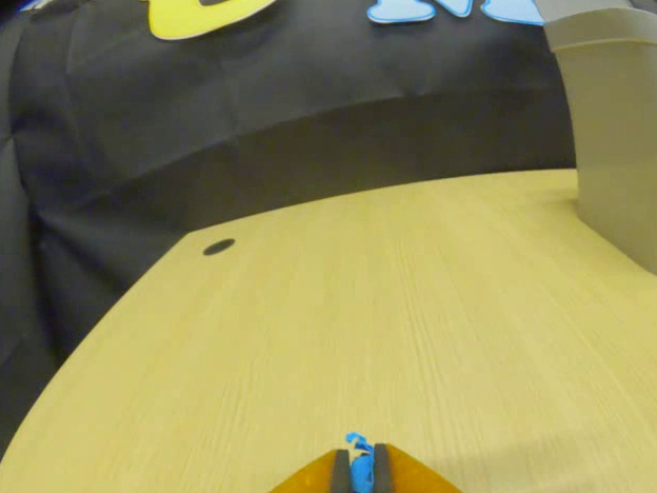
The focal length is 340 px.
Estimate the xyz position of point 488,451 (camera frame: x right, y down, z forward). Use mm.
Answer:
(90, 127, 139)

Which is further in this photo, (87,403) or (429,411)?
(87,403)

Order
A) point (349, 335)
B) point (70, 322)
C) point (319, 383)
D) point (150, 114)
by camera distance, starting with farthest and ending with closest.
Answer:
point (70, 322)
point (150, 114)
point (349, 335)
point (319, 383)

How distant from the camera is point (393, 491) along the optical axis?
0.084m

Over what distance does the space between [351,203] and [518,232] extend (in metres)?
0.318

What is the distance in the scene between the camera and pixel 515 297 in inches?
10.09

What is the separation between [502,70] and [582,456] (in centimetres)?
73.5

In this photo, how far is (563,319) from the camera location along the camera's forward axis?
214 millimetres

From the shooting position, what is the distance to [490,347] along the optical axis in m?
0.213

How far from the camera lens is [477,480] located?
0.123 metres

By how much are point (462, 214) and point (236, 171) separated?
0.453 m

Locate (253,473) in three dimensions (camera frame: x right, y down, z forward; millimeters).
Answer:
(-51, 155, 159)

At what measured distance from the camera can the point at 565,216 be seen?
386 millimetres

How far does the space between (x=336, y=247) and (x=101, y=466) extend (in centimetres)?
38.9

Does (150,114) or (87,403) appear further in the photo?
(150,114)

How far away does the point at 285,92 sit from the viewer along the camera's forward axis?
596 millimetres

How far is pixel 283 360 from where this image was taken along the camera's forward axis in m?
0.258

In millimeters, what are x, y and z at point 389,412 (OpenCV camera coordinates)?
(37, 117, 184)

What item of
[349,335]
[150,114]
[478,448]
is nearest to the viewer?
[478,448]

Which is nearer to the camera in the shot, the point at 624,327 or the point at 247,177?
the point at 624,327

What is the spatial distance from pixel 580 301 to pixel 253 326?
1.011 feet

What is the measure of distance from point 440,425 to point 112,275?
88.8 cm

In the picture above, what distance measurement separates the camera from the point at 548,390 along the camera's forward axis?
0.162m
